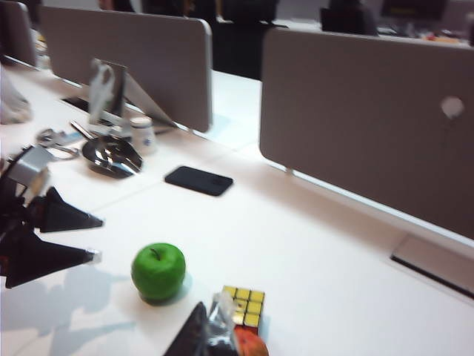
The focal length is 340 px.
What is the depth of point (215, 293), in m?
0.527
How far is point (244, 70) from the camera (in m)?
2.081
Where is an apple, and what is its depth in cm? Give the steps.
Location: (158, 272)
Edge pixels: (158, 242), (158, 305)
Span in the image = 305 - 242 = 63 px
Real span ~ 9.3 cm
Depth = focal length * real span / span in the image = 340 * 9.3 / 63 = 50.2 cm
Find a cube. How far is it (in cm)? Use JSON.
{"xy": [244, 305], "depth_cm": 43.8}
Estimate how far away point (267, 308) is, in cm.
50.4
